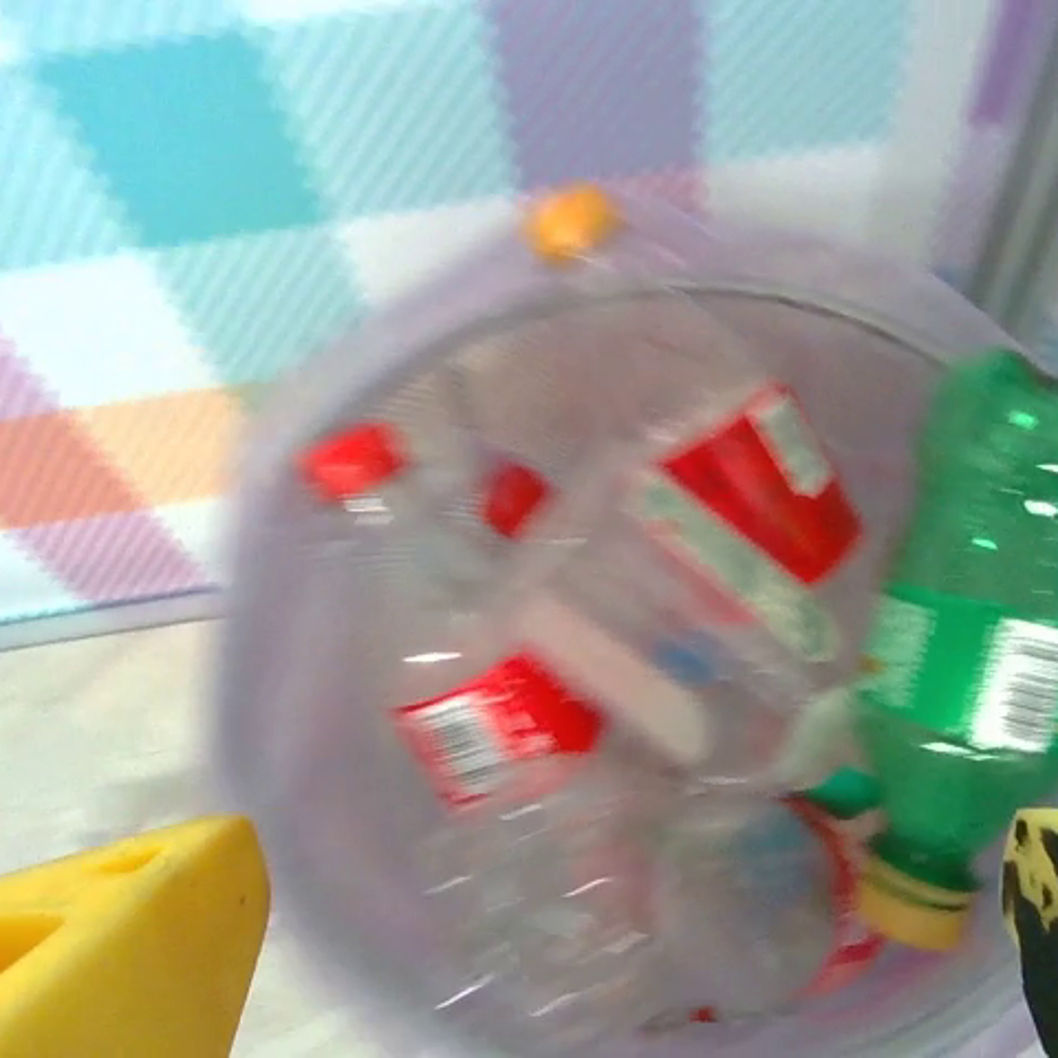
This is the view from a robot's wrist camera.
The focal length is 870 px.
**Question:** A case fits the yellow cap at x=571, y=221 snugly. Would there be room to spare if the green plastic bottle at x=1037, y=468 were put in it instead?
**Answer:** No.

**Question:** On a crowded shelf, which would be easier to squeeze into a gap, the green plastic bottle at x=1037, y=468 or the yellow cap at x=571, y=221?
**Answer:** The yellow cap.

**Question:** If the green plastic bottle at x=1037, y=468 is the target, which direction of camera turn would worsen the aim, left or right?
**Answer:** Left.

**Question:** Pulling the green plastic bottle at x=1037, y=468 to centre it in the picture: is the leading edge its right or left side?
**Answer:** Left.

